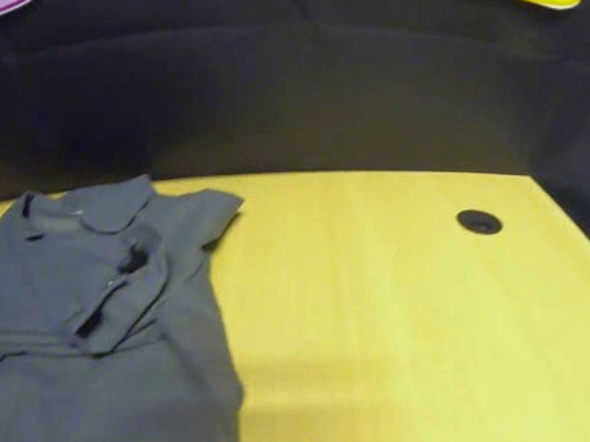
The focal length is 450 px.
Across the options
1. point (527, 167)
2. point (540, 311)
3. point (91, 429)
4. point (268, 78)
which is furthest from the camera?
point (527, 167)

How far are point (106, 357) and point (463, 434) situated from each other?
0.28 m

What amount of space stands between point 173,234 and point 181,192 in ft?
0.59

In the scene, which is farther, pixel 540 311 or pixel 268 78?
pixel 268 78

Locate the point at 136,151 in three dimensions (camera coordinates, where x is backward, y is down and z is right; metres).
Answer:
(-0.539, -0.109, -0.203)

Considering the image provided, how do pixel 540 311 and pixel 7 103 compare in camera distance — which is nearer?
pixel 540 311

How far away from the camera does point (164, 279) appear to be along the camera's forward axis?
35.1 centimetres

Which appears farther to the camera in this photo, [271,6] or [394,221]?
[394,221]

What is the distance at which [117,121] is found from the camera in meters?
0.50

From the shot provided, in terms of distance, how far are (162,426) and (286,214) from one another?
1.023ft

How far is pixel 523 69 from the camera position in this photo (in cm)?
45.9

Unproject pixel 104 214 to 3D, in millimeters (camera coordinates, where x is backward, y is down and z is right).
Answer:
(-502, -18, -231)

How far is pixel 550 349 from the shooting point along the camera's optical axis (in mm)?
304

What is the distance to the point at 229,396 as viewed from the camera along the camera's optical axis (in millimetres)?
267

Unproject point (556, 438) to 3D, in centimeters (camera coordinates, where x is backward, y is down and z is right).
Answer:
(-22.9, 16.1, 18.5)

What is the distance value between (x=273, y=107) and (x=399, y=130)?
0.523 ft

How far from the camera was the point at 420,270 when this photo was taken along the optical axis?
0.40 m

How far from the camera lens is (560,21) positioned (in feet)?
1.32

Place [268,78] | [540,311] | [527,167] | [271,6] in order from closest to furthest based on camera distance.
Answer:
1. [540,311]
2. [271,6]
3. [268,78]
4. [527,167]

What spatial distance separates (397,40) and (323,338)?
0.36m

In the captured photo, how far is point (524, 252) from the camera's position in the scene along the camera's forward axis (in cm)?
42.7

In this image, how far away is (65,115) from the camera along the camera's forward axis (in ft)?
1.56

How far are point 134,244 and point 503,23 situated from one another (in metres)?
0.47
